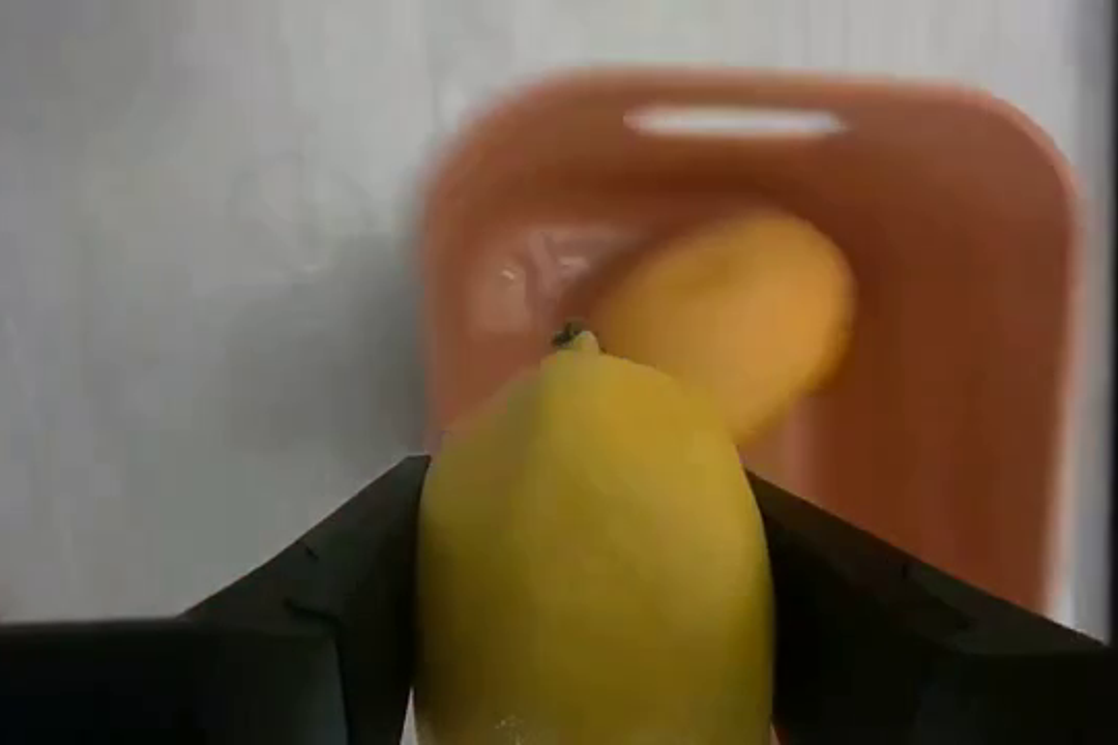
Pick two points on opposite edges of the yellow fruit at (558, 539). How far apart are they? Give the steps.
Actual size: about 4.2 cm
Endpoints: (421, 539), (762, 539)
Apparent size = 762 - 421 = 341 px
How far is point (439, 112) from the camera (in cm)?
18.8
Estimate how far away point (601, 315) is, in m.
0.161
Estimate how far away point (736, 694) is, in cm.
7.3
